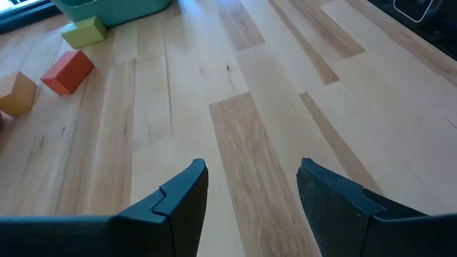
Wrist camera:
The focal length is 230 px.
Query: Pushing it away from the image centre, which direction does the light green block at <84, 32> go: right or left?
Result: left
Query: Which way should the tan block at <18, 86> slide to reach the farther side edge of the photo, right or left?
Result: right
